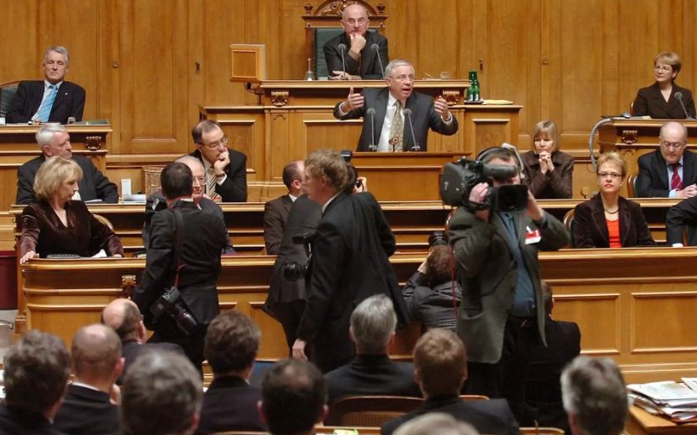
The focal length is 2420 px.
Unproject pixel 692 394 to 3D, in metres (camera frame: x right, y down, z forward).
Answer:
(1.40, 0.72, 9.84)

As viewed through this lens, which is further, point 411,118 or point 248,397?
point 411,118

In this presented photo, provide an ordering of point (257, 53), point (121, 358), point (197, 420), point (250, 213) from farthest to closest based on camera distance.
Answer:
point (257, 53) > point (250, 213) > point (121, 358) > point (197, 420)

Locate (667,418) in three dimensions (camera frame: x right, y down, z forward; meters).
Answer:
(1.28, 0.81, 9.70)

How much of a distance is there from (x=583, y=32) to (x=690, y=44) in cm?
114

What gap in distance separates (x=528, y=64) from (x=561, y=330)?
14506mm

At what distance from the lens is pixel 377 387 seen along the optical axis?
28.8 ft

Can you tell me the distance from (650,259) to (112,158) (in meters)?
11.9

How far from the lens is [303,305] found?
11595mm

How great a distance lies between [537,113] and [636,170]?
4.87 metres

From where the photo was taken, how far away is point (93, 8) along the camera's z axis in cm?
2412

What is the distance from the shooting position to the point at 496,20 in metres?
24.7

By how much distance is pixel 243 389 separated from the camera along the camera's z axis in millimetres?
7780

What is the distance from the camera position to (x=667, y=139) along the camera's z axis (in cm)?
1702

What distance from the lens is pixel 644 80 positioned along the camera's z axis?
81.5 feet

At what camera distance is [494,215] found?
951 centimetres

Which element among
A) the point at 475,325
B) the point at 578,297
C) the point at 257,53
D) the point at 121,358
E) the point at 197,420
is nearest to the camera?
the point at 197,420

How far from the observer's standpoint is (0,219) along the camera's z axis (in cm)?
1953

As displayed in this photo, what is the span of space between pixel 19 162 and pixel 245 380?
1179 cm

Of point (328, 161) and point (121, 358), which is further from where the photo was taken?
point (328, 161)

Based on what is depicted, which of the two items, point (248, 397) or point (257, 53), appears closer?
point (248, 397)

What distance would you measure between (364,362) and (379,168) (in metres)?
6.42

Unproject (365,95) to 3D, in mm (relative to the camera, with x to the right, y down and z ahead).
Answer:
(119, -850, 16905)
